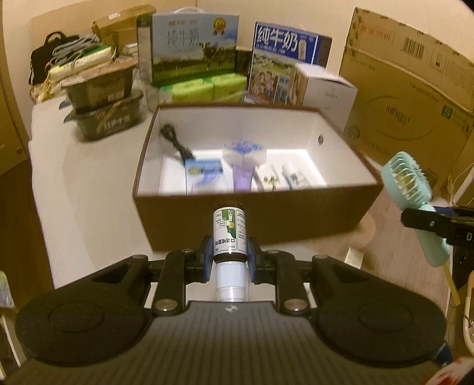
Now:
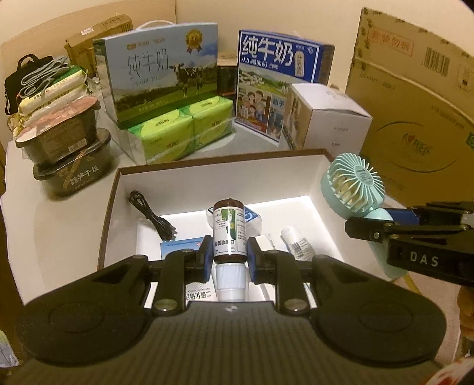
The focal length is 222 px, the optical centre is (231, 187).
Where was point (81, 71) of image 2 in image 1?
[109, 48]
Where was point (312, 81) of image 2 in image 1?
[312, 63]
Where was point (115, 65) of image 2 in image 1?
[157, 35]
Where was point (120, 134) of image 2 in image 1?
[150, 95]
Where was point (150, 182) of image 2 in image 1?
[180, 120]
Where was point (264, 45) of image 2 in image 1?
[275, 34]
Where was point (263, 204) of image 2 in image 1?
[268, 151]
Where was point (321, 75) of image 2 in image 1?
[319, 60]
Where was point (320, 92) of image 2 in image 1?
[317, 69]
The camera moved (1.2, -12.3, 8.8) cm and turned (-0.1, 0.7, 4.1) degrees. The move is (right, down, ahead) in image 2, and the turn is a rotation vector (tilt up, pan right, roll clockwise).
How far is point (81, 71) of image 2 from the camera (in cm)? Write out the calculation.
Same point in image 1: (109, 48)
Lens distortion: too large to triangulate
Depth: about 68.6 cm
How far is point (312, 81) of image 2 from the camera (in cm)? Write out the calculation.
Same point in image 1: (312, 63)
Lens distortion: too large to triangulate
Depth: about 42.1 cm
